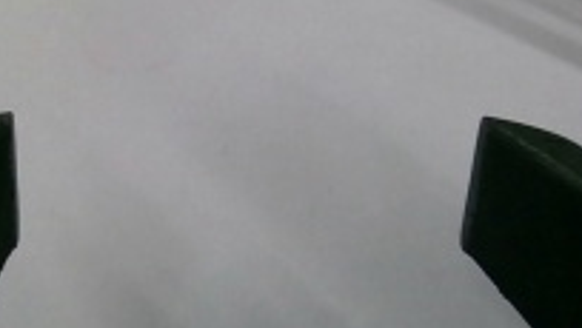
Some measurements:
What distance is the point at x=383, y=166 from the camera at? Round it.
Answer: 0.16 m.
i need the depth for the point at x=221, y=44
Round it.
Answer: 0.19 m.
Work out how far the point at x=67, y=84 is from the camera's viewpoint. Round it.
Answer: 0.18 m.
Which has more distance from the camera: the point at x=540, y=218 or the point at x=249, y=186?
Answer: The point at x=249, y=186.
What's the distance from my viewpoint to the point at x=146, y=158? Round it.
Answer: 0.16 m.
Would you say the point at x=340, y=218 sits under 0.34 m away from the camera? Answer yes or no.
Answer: Yes.
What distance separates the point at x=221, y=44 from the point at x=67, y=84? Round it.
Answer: 0.05 m.
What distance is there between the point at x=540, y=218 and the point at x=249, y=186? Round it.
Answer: 0.08 m.
